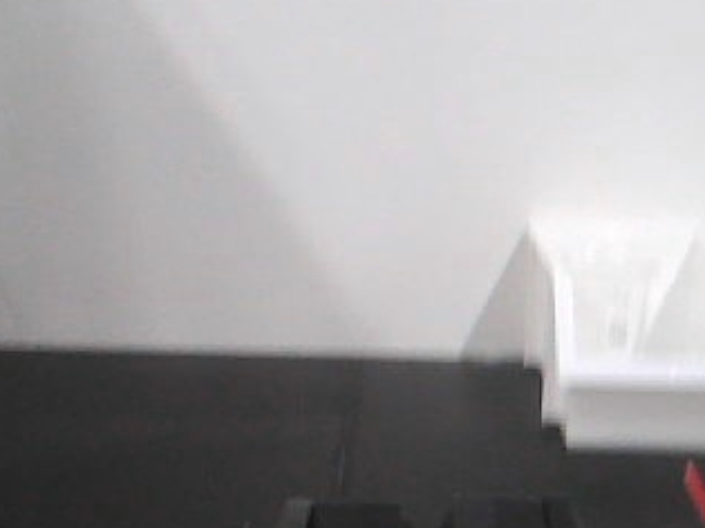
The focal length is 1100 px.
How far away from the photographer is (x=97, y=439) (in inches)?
29.31

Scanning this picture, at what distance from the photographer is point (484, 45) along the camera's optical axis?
88.7 centimetres

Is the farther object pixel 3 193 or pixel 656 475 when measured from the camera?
pixel 3 193

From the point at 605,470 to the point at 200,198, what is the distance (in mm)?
409

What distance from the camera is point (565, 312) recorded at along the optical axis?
0.73 meters

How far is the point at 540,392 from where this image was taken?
2.776ft

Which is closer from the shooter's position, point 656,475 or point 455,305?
point 656,475

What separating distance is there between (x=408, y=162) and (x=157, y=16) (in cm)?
22.8

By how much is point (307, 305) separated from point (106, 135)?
0.21m

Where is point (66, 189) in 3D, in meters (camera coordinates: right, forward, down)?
(-0.232, 0.923, -0.060)

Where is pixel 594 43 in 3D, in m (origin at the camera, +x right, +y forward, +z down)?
(0.194, 0.883, -0.177)

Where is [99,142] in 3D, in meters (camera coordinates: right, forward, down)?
(-0.203, 0.915, -0.098)

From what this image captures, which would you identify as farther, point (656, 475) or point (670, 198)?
point (670, 198)

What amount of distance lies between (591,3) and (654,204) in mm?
172

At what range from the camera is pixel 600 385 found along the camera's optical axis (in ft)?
2.34

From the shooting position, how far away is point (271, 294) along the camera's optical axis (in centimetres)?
93.6

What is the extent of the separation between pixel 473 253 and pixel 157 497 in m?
0.37

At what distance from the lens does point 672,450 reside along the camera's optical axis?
730mm

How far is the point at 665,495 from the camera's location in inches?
26.01

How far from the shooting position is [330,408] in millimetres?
808

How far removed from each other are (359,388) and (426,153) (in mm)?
203
